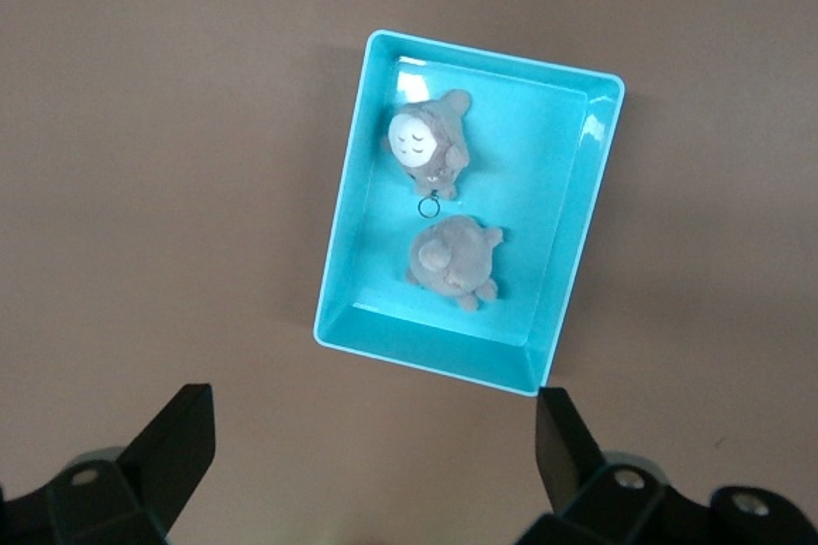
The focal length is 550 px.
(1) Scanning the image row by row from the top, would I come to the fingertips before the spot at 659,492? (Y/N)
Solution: Y.
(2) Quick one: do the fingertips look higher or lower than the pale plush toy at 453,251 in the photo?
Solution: Lower.
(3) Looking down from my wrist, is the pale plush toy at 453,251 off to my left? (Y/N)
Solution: N.
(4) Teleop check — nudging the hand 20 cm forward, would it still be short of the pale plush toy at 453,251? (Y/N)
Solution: Y.
